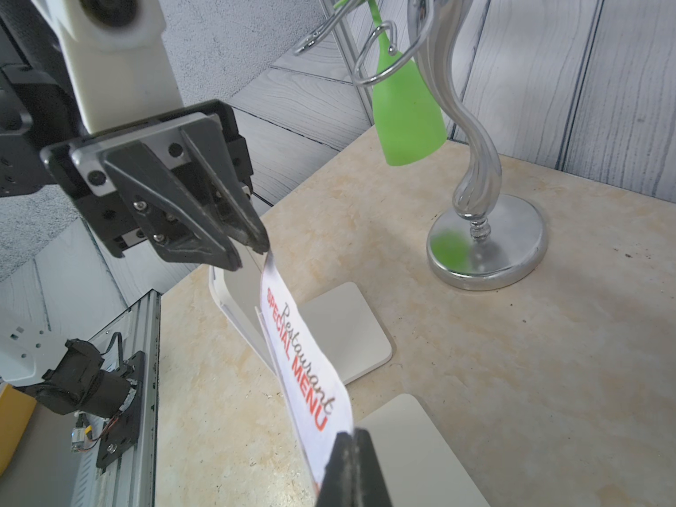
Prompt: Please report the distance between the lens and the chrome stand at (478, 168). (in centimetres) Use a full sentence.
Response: The chrome stand at (478, 168) has a depth from the camera of 31.3 cm.

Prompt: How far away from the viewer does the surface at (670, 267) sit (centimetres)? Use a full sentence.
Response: The depth of the surface at (670, 267) is 27.1 cm.

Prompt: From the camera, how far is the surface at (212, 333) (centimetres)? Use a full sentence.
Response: Seen from the camera, the surface at (212, 333) lies at a depth of 55.7 cm.

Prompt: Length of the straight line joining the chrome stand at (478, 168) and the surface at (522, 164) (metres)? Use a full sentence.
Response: Going straight from the chrome stand at (478, 168) to the surface at (522, 164) covers 0.198 m.

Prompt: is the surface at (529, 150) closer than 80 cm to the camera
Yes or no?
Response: yes

